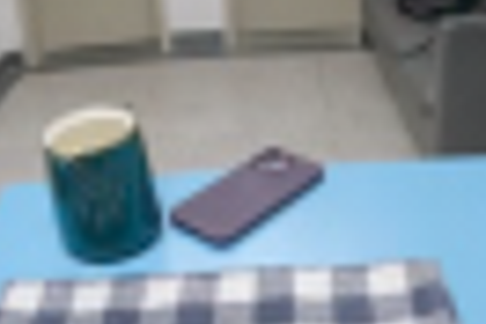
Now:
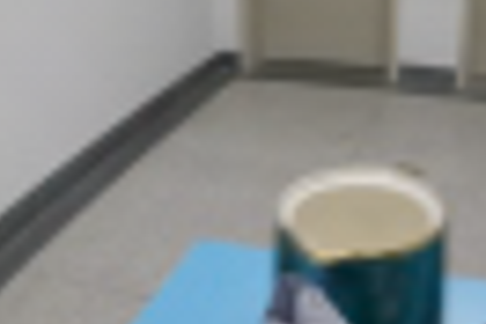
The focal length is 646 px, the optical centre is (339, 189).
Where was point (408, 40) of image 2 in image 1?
[176, 11]
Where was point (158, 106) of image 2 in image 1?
out of view
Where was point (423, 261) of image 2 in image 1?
[132, 148]
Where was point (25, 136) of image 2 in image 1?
out of view
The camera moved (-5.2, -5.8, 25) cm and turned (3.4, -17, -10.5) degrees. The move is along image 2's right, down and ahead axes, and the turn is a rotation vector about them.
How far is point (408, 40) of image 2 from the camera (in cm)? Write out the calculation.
Match in image 1: (176, 11)
Lens distortion: too large to triangulate
Depth ≈ 362.0 cm
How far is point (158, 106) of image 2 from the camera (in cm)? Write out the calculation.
Match in image 1: out of view, so can't triangulate
Depth ≈ 319.1 cm
